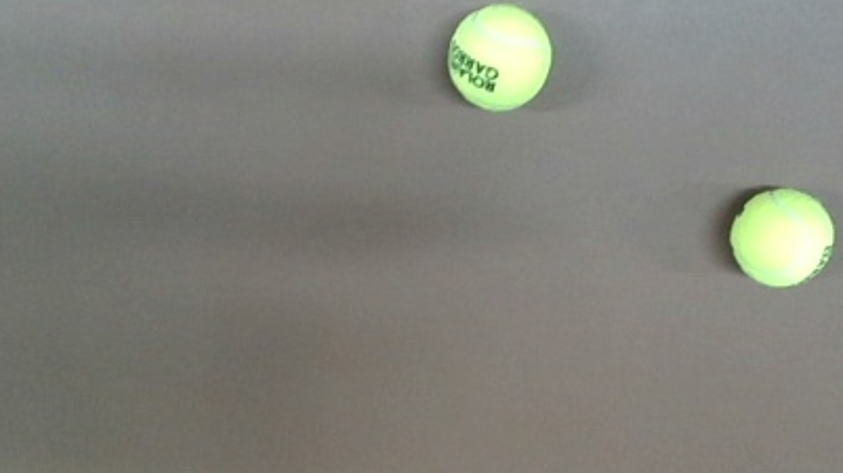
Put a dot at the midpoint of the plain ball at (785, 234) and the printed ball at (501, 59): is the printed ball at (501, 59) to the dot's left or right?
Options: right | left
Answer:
left
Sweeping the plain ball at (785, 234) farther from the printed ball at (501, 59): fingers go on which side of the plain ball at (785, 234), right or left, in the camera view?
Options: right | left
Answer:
left
